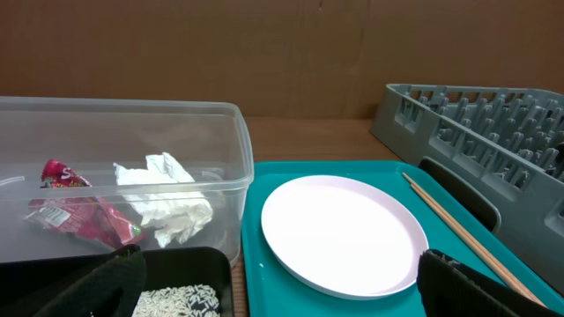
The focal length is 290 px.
**What is the depth value of the spot at pixel (423, 122), in centimetres? Leave out the unit.**
48.6

**So which is further, the spot at pixel (450, 202) or the spot at pixel (21, 99)?**
spot at pixel (450, 202)

**The spot at pixel (360, 100) and the spot at pixel (234, 185): which one is nearer to the camera?**
spot at pixel (234, 185)

**how far the spot at pixel (21, 99) from the spot at pixel (548, 124)
(Unit: centimetres) Leave out the unit.**
101.8

**Is the spot at pixel (92, 253) or is the spot at pixel (548, 124) the farther one from the camera?**
spot at pixel (548, 124)

